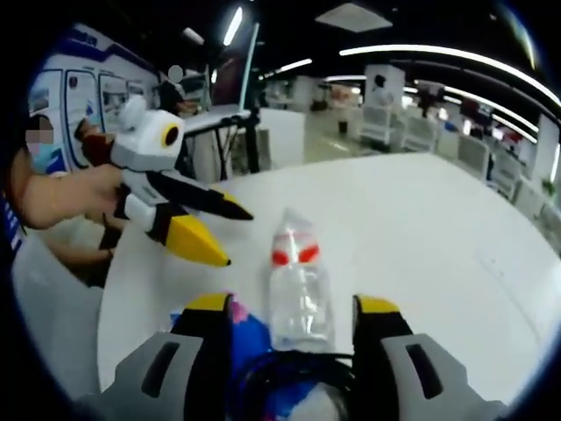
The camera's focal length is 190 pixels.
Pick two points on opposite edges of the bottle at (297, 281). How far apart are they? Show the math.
Actual span ≈ 4.9 cm
Edges: (270, 281), (328, 281)
Apparent span = 328 − 270 = 58 px
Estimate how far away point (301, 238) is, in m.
0.174
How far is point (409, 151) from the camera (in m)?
2.210
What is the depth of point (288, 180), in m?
0.404
